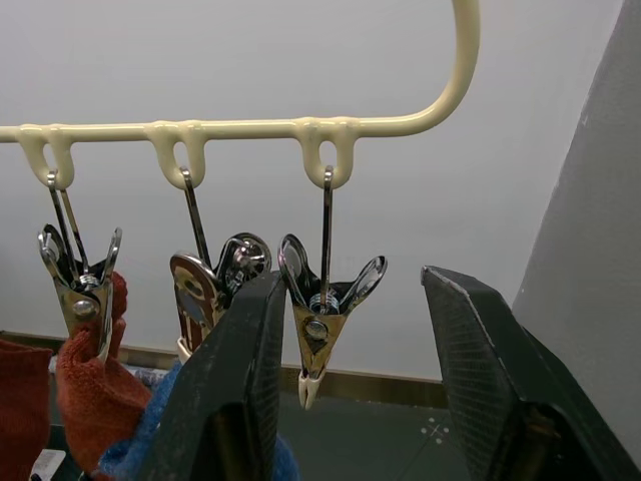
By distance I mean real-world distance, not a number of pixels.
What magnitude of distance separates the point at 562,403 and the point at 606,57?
77.5 cm

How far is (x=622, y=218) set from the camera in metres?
0.582

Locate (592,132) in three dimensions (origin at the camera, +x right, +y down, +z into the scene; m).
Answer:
(0.457, -0.176, 0.650)

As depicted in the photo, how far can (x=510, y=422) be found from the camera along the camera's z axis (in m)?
0.062

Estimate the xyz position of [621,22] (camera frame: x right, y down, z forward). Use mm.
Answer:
(463, -331, 596)

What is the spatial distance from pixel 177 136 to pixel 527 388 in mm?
142

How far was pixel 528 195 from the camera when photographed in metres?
0.745

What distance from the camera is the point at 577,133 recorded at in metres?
0.685

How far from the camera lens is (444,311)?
0.093 m

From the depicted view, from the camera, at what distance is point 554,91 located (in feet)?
2.179

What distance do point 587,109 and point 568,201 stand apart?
6.30 inches

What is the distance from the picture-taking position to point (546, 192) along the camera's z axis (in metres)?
0.740

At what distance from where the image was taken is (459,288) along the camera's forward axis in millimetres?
85

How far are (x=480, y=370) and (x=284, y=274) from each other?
0.058 m

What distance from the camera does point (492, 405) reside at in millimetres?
67

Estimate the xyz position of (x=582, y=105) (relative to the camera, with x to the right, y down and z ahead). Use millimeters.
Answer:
(453, -228, 670)

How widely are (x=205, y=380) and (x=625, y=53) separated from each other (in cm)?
77.0

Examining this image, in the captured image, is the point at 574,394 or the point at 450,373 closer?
the point at 574,394

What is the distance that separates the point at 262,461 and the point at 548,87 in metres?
0.775

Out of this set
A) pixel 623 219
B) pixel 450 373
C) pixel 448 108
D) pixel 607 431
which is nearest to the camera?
pixel 607 431

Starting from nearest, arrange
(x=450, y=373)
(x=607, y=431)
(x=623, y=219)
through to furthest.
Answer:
(x=607, y=431), (x=450, y=373), (x=623, y=219)

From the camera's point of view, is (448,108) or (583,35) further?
(583,35)

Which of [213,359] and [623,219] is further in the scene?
[623,219]
